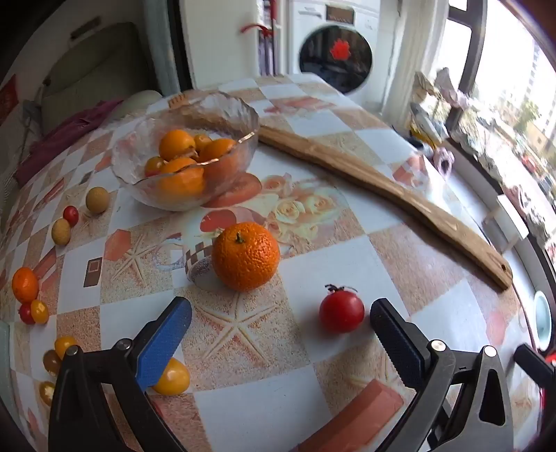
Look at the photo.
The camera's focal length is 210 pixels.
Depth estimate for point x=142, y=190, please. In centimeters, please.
Around 13.9 centimeters
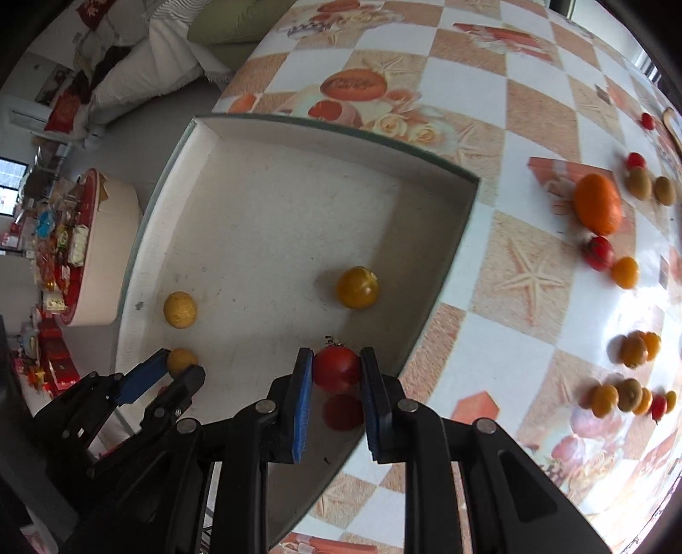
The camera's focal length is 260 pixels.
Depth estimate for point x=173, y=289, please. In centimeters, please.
Around 18.7 centimeters
